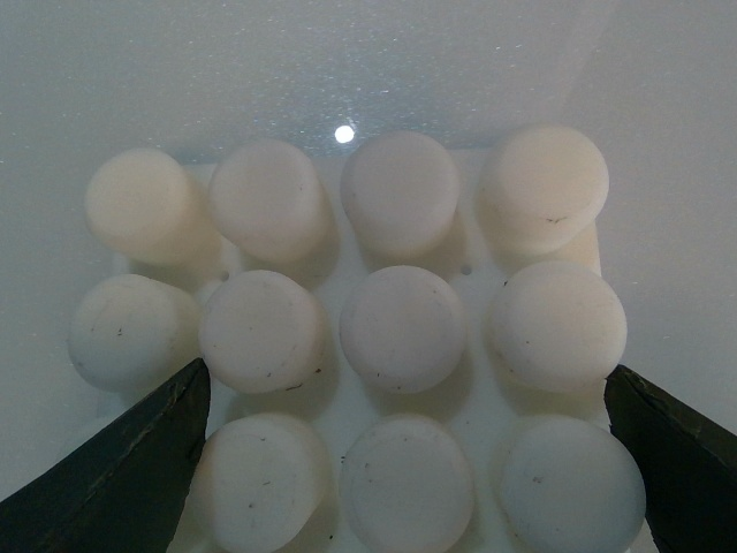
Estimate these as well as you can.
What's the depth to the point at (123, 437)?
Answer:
0.074 m.
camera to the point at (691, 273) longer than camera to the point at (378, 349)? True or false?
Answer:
True.
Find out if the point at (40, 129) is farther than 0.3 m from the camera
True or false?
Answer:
False.
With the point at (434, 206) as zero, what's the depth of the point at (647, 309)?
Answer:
0.023 m.
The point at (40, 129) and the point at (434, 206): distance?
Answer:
0.143 m.
